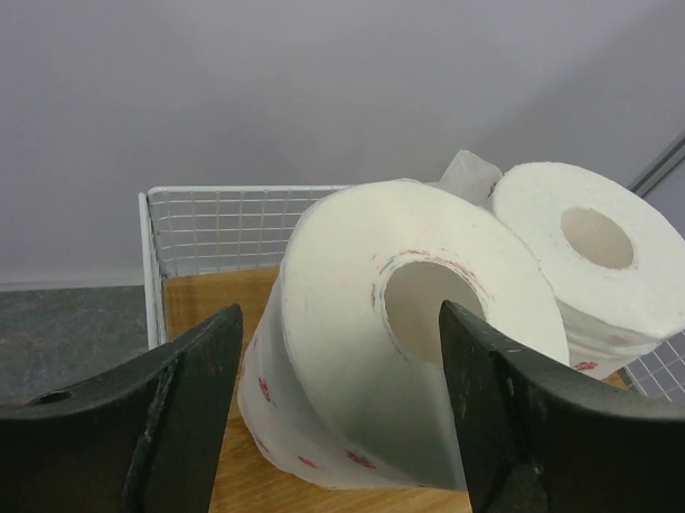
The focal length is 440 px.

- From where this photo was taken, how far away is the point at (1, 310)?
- 25.3 inches
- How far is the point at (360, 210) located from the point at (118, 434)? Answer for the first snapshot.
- 4.2 inches
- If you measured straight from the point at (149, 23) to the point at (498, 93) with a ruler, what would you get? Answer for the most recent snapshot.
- 17.2 inches
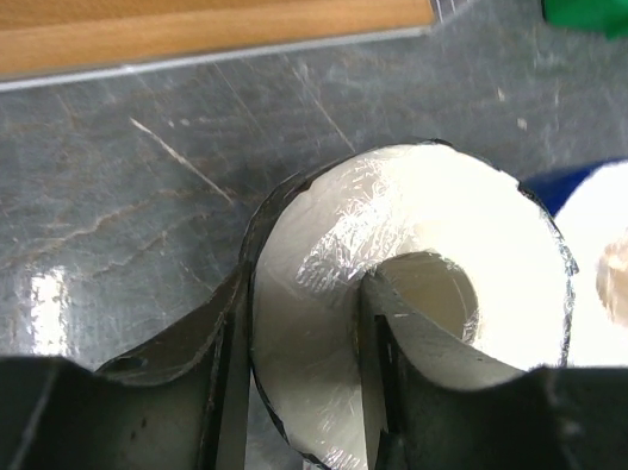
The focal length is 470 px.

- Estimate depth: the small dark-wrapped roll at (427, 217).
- 5.3 inches
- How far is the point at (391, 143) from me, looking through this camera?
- 11.3 inches
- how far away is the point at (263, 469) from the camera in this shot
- 9.9 inches
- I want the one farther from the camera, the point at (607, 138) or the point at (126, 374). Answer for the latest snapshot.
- the point at (607, 138)
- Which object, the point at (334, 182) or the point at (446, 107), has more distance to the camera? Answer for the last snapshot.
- the point at (446, 107)
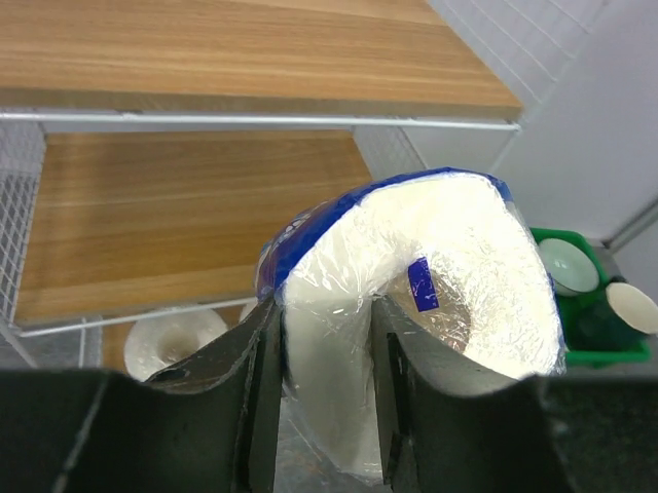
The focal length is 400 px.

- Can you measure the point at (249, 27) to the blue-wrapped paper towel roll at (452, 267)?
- 6.4 inches
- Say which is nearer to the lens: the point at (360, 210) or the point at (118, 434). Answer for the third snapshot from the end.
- the point at (118, 434)
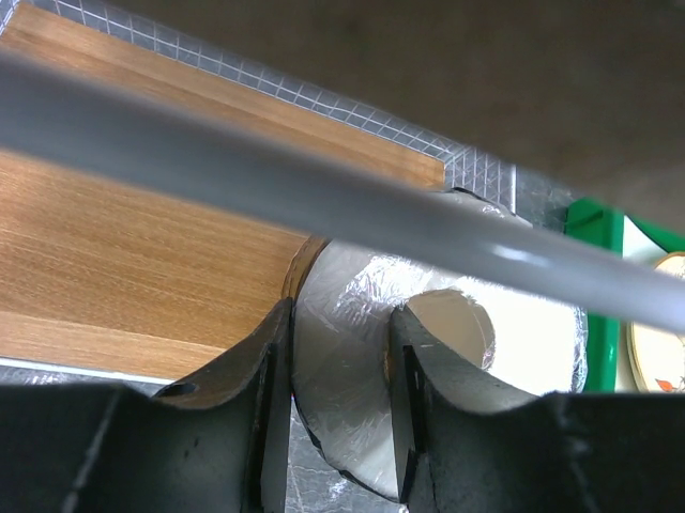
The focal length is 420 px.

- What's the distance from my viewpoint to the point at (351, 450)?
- 5.1 inches
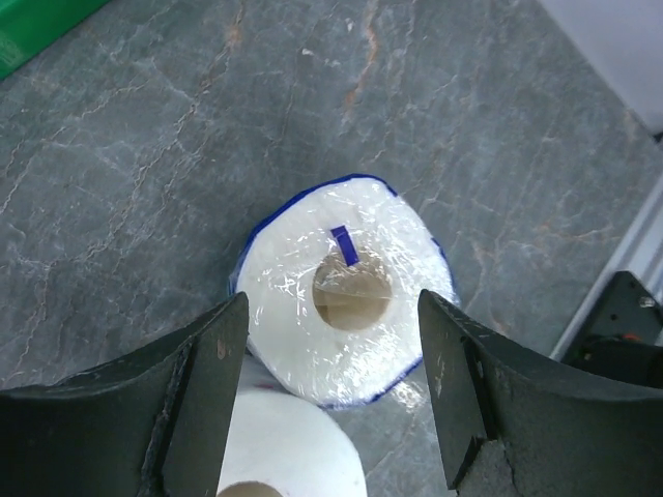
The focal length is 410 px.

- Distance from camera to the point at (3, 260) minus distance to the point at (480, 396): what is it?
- 6.2 inches
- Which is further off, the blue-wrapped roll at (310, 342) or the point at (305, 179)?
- the point at (305, 179)
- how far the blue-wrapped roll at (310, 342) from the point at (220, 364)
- 2.9 inches
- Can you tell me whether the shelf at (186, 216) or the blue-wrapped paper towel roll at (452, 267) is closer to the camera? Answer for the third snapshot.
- the blue-wrapped paper towel roll
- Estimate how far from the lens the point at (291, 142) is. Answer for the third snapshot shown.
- 16.3 inches
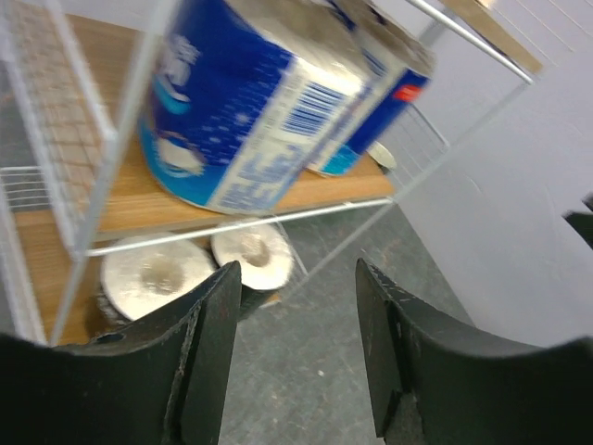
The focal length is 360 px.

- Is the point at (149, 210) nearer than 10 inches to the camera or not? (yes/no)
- yes
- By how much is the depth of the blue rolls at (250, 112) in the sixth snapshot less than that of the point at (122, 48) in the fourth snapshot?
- 3.2 inches
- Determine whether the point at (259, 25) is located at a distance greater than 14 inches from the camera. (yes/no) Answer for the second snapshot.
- no
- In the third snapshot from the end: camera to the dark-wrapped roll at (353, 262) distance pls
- 5.3 inches
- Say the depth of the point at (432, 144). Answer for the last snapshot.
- 35.3 inches
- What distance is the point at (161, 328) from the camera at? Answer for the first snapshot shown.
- 8.3 inches
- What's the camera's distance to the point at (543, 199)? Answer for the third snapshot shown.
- 29.8 inches
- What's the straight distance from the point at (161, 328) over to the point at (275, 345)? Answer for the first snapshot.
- 3.9 inches
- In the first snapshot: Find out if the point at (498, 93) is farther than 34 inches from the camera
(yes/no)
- no
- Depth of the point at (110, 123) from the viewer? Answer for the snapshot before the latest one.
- 10.6 inches
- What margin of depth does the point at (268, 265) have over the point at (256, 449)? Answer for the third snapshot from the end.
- 6.9 inches
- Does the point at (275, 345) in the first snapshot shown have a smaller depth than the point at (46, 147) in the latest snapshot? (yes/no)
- yes
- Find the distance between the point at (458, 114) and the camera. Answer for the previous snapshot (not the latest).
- 13.9 inches
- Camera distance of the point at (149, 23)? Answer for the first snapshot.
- 17.0 inches
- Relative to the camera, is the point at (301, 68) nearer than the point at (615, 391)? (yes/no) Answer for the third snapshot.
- no
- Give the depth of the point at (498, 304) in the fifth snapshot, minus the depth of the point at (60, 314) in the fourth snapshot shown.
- 5.5 inches
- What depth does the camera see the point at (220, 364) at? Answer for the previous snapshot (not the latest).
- 4.4 inches
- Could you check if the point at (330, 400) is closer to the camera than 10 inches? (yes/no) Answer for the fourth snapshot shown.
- yes
